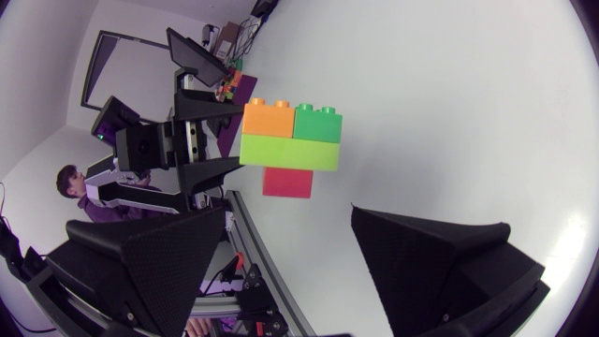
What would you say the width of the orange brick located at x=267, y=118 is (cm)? 1.8 cm
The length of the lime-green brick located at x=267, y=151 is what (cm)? 6.1 cm
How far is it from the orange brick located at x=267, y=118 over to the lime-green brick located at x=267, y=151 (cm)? 2.0 cm
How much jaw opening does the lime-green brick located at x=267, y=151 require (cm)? 1.8 cm
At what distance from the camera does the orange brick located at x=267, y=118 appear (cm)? 12.8 cm
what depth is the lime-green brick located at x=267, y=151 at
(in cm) 12.9 cm
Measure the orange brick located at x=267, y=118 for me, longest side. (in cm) 3.1 cm
